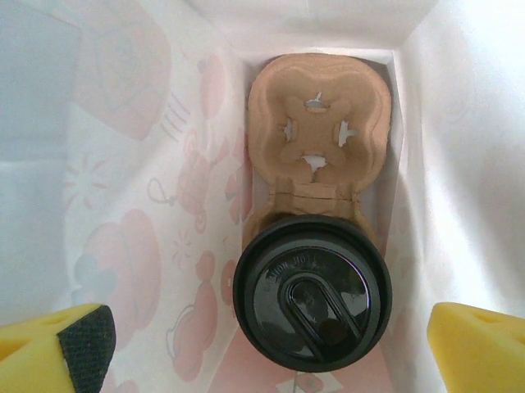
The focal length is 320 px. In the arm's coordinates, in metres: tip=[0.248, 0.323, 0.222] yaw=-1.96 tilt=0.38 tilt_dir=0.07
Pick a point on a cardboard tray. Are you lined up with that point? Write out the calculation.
Cardboard tray: at (320, 139)
Where the gripper would land: (293, 246)
Offset right in the image ≈ 0.012 m
Offset up in the image ≈ 0.062 m
Image right, in the arm's axes = (cos(yaw), sin(yaw)) = (cos(-1.96), sin(-1.96)) = (-0.379, -0.925)
Image up, in the arm's axes = (-sin(yaw), cos(yaw)) = (0.925, -0.379)
Move = offset right * image right + offset up * image up = 0.012 * (-0.379, -0.925) + 0.062 * (0.925, -0.379) = (0.053, -0.035) m
Target = tip + move = (0.248, 0.323) + (0.053, -0.035) = (0.301, 0.288) m
Length of the move = sqrt(0.053^2 + (-0.035)^2) = 0.064 m
Lined up (within 0.02 m)? 0.064 >= 0.02, so no
